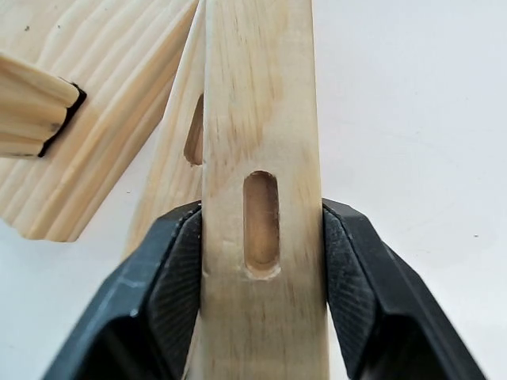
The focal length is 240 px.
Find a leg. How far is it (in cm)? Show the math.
Position in the image: (261, 95)
Edges: (203, 192), (319, 188)
Apparent span = sqrt((319 - 203)^2 + (192 - 188)^2) = 116 px
Real span: about 4.1 cm
Distance from the camera = focal length * real span / apparent span = 240 * 4.1 / 116 = 8.5 cm
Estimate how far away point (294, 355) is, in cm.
7.7
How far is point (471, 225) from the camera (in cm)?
11.3
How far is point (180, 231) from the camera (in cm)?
6.9
